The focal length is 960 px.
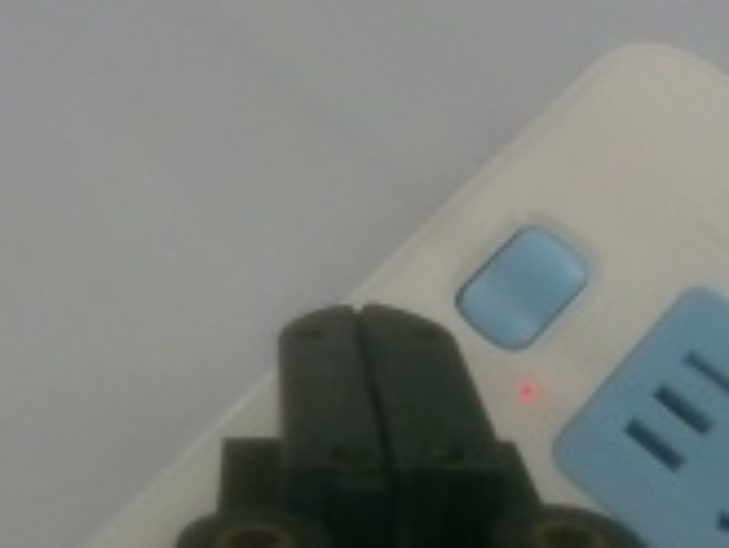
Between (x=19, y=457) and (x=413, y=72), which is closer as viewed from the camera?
(x=19, y=457)

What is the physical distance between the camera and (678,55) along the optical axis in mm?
152

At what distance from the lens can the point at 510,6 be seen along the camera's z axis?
189mm

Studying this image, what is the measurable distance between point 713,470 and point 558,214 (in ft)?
0.128

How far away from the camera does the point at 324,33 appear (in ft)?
0.594

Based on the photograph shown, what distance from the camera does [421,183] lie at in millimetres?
168

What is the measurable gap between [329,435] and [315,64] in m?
0.107

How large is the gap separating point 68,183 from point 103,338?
0.030 metres

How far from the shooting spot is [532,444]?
11.9 centimetres

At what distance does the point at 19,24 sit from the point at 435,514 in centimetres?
13.4

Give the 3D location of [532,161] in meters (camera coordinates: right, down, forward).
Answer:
(0.023, -0.016, 0.139)

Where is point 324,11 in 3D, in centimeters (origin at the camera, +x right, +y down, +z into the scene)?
(-0.8, -4.9, 18.4)

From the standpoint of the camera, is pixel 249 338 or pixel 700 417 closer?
pixel 700 417

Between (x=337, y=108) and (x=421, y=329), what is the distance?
70mm

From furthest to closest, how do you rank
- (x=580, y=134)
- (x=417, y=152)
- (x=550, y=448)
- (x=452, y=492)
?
1. (x=417, y=152)
2. (x=580, y=134)
3. (x=550, y=448)
4. (x=452, y=492)

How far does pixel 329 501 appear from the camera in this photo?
79mm

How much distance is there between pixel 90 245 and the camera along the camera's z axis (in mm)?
155

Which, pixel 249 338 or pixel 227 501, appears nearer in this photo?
pixel 227 501

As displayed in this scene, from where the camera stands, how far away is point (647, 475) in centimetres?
11.8

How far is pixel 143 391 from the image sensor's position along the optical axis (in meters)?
0.145

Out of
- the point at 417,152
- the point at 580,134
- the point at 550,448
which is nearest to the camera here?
the point at 550,448

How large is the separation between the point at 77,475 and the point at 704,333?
0.089m

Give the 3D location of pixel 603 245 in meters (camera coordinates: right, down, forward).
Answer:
(0.032, -0.004, 0.133)
